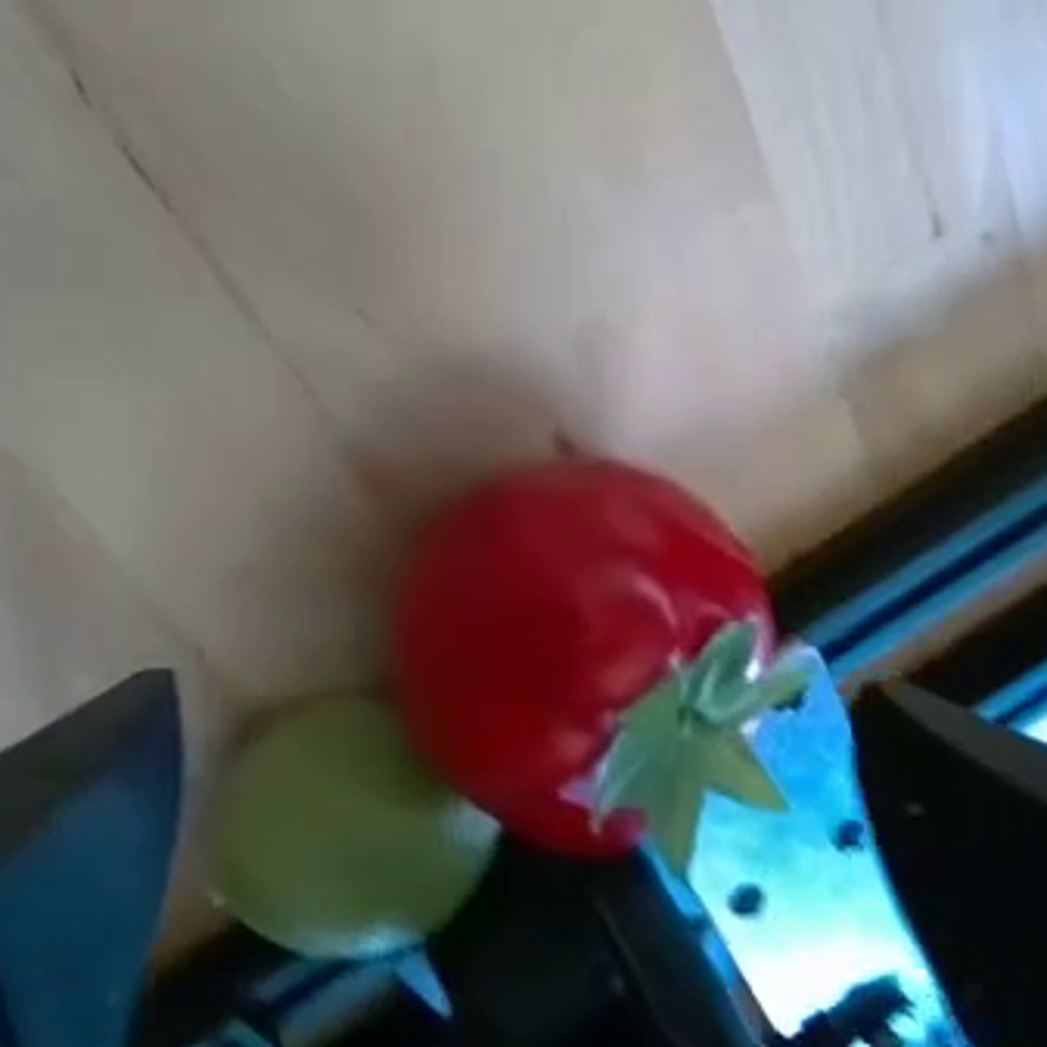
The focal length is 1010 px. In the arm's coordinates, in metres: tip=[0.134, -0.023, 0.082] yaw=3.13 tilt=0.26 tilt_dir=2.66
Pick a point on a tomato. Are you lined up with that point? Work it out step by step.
Tomato: at (582, 650)
Going straight down, the gripper lands at: (383, 412)
Error right in the picture ≈ 0.024 m
Error up in the picture ≈ -0.025 m
Picture right, in the arm's axes = (cos(yaw), sin(yaw)) = (cos(3.13), sin(3.13)) = (-1.000, 0.012)
Picture up, in the arm's axes = (-sin(yaw), cos(yaw)) = (-0.012, -1.000)
Move = error right × picture right + error up × picture up = 0.024 × (-1.000, 0.012) + (-0.025) × (-0.012, -1.000) = (-0.024, 0.025) m
New position = tip + move = (0.134, -0.023) + (-0.024, 0.025) = (0.110, 0.002) m
Length of the move = √((-0.024)² + 0.025²) = 0.035 m
Lined up (within 0.02 m)? 0.035 ≥ 0.02, so no
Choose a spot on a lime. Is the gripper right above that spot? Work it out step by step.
Lime: at (355, 824)
Going straight down, the gripper lands at: (383, 412)
Error right in the picture ≈ -0.013 m
Error up in the picture ≈ -0.074 m
Picture right, in the arm's axes = (cos(yaw), sin(yaw)) = (cos(3.13), sin(3.13)) = (-1.000, 0.012)
Picture up, in the arm's axes = (-sin(yaw), cos(yaw)) = (-0.012, -1.000)
Move = error right × picture right + error up × picture up = -0.013 × (-1.000, 0.012) + (-0.074) × (-0.012, -1.000) = (0.014, 0.074) m
New position = tip + move = (0.134, -0.023) + (0.014, 0.074) = (0.148, 0.051) m
Length of the move = √(0.014² + 0.074²) = 0.075 m
Lined up (within 0.02 m)? 0.075 ≥ 0.02, so no
